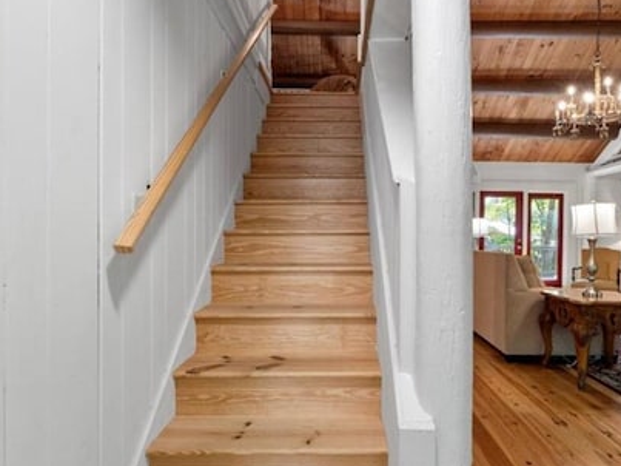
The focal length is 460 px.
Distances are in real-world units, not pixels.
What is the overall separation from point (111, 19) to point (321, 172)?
2.19 metres

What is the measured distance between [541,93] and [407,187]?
6223 mm

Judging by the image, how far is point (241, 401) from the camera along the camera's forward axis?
6.29ft

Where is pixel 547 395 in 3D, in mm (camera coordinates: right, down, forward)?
(1597, 1091, 3002)

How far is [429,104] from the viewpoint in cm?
132

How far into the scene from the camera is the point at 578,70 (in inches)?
257

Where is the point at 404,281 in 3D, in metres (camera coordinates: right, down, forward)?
(0.32, 0.16, 1.54)

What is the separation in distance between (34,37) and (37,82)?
0.31ft

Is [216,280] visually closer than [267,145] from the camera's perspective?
Yes

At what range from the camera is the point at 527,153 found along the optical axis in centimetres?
835

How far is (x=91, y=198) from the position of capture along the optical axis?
1308 millimetres

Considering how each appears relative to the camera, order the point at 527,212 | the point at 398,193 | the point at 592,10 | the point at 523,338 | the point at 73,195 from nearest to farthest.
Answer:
the point at 73,195 < the point at 398,193 < the point at 523,338 < the point at 592,10 < the point at 527,212

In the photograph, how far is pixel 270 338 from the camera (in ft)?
7.16

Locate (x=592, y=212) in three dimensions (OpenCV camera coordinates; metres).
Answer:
(2.23, -0.16, 3.51)

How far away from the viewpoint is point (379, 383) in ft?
6.14

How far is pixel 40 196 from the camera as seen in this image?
111 centimetres

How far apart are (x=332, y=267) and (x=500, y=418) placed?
133 centimetres

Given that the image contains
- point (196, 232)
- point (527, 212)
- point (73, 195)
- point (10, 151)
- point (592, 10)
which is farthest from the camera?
point (527, 212)

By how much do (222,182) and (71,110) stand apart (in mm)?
1547

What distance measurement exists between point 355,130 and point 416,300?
2.70 meters

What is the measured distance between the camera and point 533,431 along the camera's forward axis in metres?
2.45

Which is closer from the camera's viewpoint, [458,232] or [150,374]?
[458,232]
